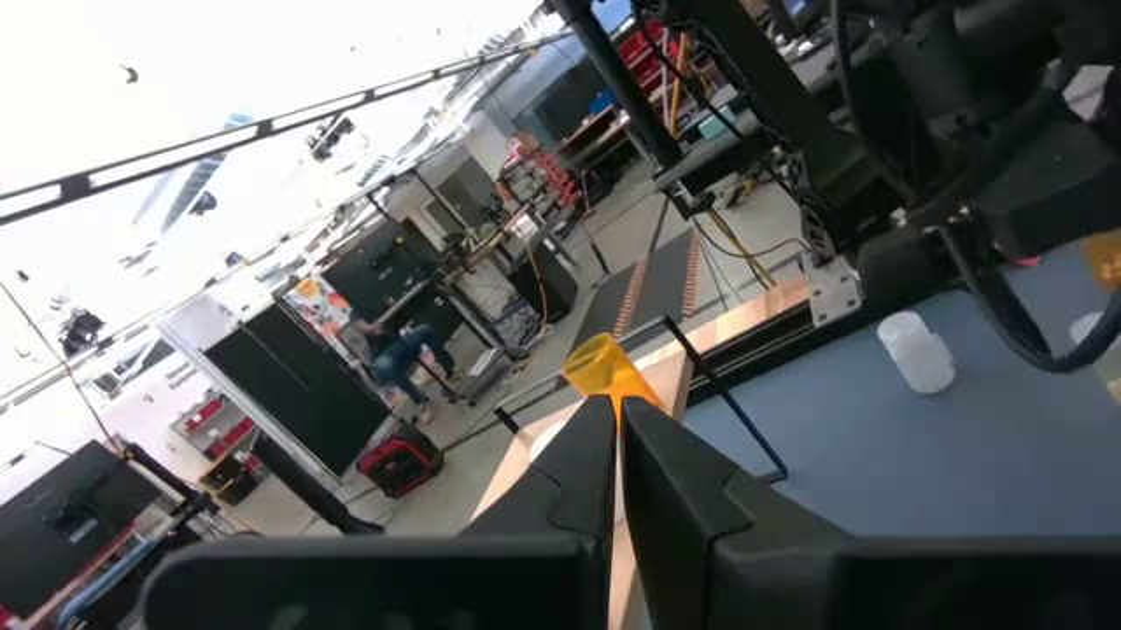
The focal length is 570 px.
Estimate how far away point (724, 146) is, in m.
0.972
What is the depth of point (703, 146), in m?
1.020
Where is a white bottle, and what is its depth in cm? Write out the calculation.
Position in the image: (916, 349)
Edges: (895, 315), (942, 388)
Size in pixels = √((942 - 895)² + (388 - 315)²) = 87 px
Actual size ≈ 6.7 cm
Depth = focal length × actual size / size in pixels = 570 × 6.7 / 87 = 43.9 cm
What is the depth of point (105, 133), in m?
2.948
